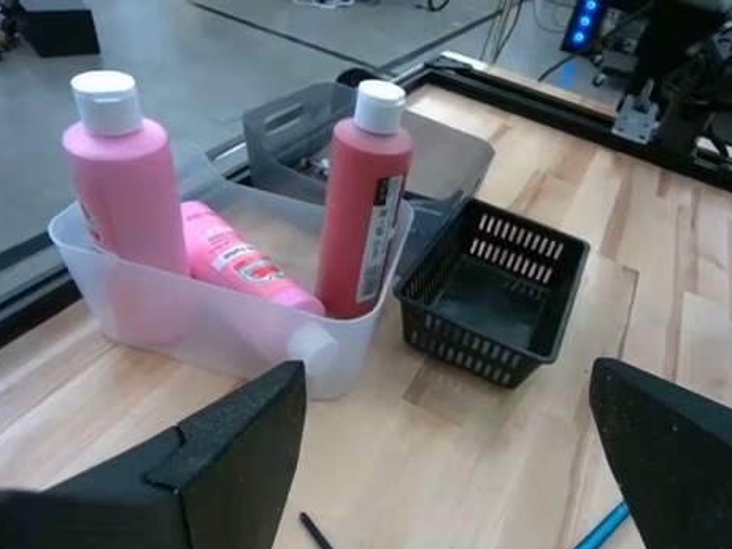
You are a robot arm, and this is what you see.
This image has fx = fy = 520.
Prompt: So is the black basket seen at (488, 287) left of the fingers, or right of them?
Response: right

Prompt: how far forward must the claw go to be level with the black basket
(in cm) Digits only.
Response: 31.2

